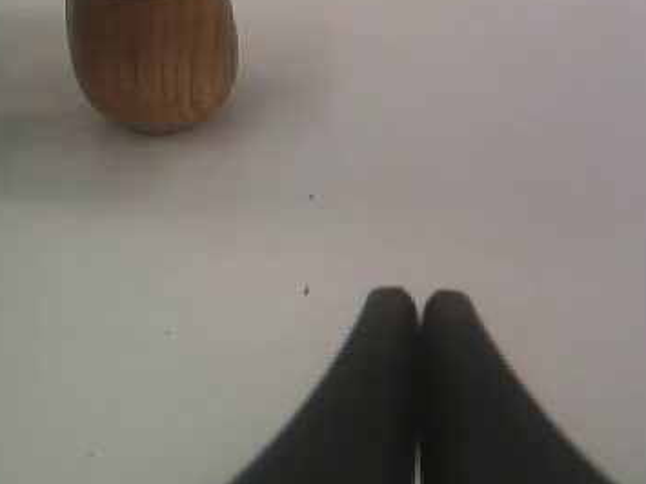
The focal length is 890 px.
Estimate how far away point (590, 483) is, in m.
0.075
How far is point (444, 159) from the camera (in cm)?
45.1
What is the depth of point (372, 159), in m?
0.448
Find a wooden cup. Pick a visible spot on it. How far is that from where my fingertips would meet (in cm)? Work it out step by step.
Where the fingertips would meet: at (420, 392), depth ≈ 12.0 cm
Wooden cup: at (150, 11), depth ≈ 41.3 cm
Ahead = object depth - fingertip depth = 41.3 - 12.0 = 29.3 cm
Right of the fingertips ≈ -12.0 cm
Down from the fingertips ≈ -9.3 cm
Distance = √(ahead² + right² + down²) = √(29.3² + (-12.0)² + (-9.3)²) = 33.0 cm
